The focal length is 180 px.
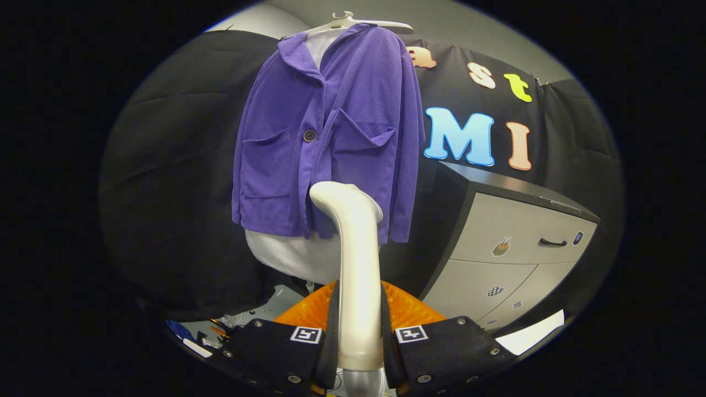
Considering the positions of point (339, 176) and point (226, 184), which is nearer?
point (339, 176)

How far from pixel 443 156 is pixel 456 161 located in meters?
0.070

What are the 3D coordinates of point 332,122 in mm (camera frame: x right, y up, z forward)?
(-38, 139, 237)

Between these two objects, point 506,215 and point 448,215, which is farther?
point 448,215

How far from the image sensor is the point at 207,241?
2.130 feet

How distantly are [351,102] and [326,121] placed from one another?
5.5 centimetres

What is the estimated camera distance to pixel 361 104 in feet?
0.813

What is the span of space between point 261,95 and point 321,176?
0.931 feet

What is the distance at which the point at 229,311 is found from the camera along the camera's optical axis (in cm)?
72.4

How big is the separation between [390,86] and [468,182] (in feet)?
0.715

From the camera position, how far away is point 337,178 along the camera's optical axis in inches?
10.94

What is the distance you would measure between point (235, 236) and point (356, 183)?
87.9 centimetres

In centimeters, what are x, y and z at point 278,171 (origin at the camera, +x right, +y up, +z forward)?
(-14.9, 7.2, 30.9)

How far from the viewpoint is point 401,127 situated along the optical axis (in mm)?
265

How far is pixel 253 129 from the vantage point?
1.007 ft

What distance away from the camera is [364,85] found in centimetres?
23.8

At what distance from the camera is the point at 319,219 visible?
0.277 m

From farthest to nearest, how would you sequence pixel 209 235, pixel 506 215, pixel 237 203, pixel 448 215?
pixel 209 235, pixel 237 203, pixel 448 215, pixel 506 215

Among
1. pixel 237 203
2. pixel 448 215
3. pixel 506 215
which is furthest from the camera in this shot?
pixel 237 203

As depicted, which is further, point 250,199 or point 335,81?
point 250,199

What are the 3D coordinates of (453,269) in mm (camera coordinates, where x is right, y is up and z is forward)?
(184, -142, 296)

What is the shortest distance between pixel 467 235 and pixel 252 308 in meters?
1.326

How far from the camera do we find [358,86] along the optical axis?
23.9 cm
